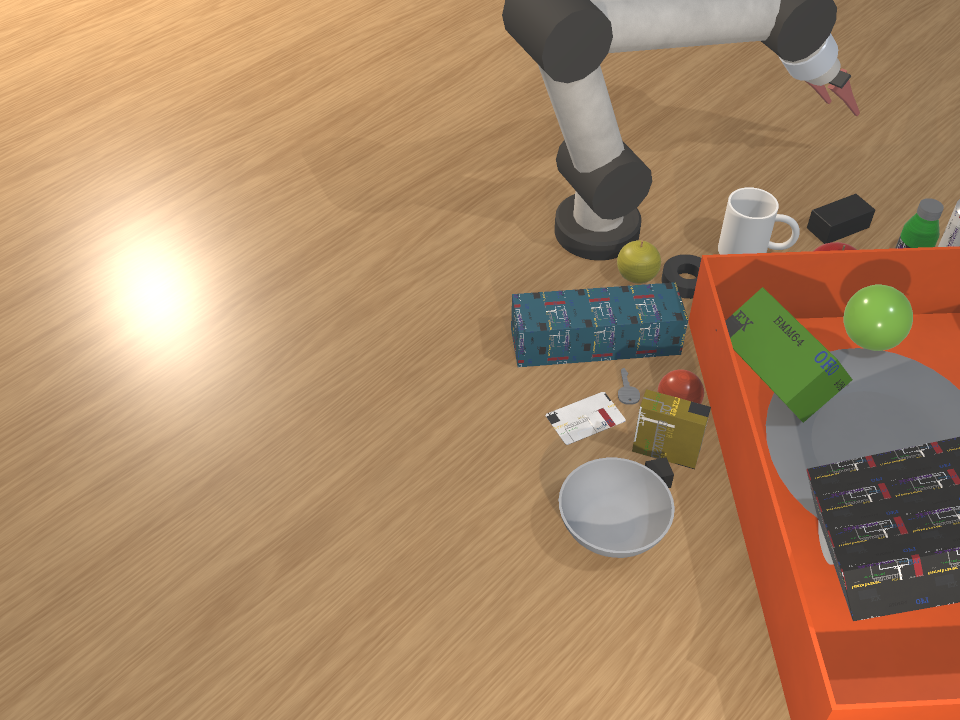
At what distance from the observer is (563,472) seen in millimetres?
1266

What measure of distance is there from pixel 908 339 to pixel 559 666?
670 millimetres

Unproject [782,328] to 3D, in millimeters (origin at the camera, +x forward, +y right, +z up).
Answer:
(1244, 353, 37)

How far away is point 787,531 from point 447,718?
439mm

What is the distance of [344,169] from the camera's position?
1658mm

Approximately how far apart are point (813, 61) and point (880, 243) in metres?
0.28

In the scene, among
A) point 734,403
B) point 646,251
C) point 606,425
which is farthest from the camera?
point 646,251

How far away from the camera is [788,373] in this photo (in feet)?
4.00

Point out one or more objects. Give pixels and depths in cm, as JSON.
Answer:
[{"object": "key", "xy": [628, 391], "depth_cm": 134.7}, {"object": "card", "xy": [585, 418], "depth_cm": 132.1}]

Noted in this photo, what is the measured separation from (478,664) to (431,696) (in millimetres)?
59

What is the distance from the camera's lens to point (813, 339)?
1.22 m

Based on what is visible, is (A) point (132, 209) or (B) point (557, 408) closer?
(B) point (557, 408)

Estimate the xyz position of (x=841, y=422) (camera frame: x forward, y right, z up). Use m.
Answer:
(1.275, 0.433, -0.075)

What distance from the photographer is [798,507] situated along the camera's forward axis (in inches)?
48.39

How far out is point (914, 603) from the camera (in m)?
0.95

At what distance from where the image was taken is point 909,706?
946mm

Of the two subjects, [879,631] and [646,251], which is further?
[646,251]

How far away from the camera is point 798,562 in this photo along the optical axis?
118.0 cm
